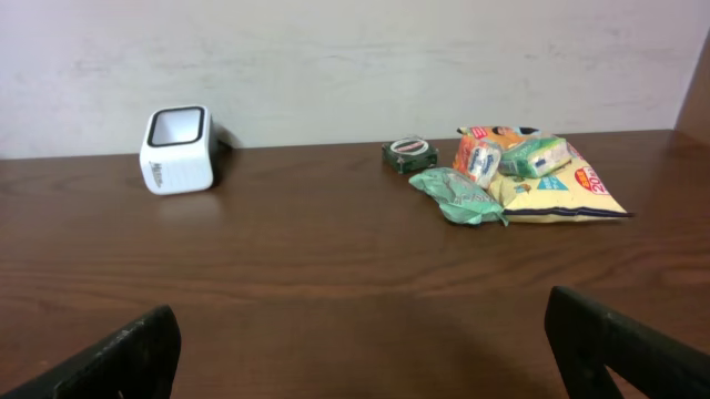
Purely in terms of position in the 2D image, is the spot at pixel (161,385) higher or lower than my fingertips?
In the 2D image, the spot at pixel (161,385) appears lower than the fingertips.
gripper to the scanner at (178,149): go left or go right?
For the scanner at (178,149), it's left.
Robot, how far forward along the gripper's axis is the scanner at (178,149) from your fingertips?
Still 36.7 centimeters.
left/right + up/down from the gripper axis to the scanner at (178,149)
Move 22.4 centimeters left and 6.1 centimeters down.
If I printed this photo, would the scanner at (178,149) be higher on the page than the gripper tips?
Yes.
